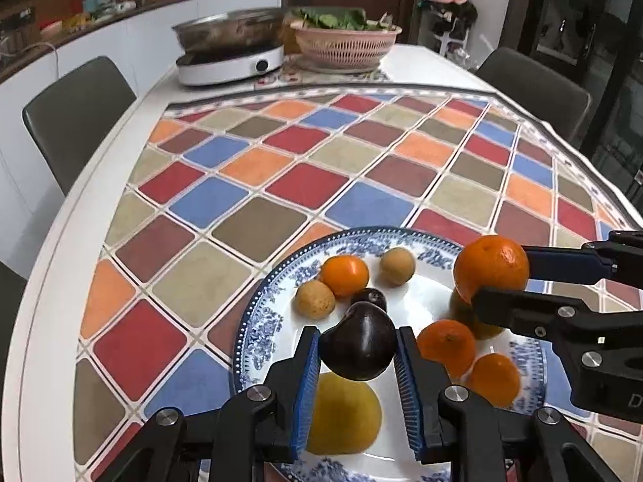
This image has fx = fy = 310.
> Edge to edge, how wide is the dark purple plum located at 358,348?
Roughly 0.030 m.
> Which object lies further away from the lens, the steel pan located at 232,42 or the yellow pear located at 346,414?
The steel pan.
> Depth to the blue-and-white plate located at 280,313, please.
Roughly 0.212 m.
